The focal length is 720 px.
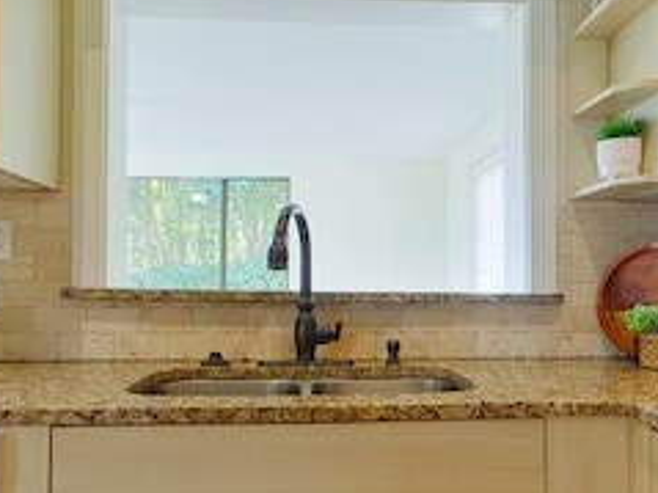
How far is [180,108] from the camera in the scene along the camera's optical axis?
5216 millimetres

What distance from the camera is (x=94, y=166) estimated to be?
6.35 feet

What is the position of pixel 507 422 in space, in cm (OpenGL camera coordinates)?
(32, -32, -128)

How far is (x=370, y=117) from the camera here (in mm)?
5564

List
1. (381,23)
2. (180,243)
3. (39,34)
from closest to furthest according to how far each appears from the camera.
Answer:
1. (39,34)
2. (381,23)
3. (180,243)

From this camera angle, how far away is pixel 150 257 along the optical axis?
7.27 m

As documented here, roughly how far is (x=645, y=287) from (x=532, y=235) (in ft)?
1.05

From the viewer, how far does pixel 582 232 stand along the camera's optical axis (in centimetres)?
197

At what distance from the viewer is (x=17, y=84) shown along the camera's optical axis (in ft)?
5.53

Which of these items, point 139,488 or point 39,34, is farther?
point 39,34

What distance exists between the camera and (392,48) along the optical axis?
3.83 meters

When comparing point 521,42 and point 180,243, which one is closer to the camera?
point 521,42

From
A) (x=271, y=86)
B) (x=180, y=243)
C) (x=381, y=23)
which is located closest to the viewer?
(x=381, y=23)

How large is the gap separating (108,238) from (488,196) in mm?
4618

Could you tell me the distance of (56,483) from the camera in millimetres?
1236

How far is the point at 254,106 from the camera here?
5.15 metres

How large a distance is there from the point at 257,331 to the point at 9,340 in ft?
2.07

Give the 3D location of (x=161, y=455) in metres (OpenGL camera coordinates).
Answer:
(-0.29, -0.36, -1.24)

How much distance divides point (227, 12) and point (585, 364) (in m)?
1.41

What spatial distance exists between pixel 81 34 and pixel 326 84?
280 centimetres

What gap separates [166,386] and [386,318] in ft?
1.96

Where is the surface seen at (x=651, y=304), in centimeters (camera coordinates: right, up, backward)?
(83, -15, -184)

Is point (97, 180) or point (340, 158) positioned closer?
point (97, 180)
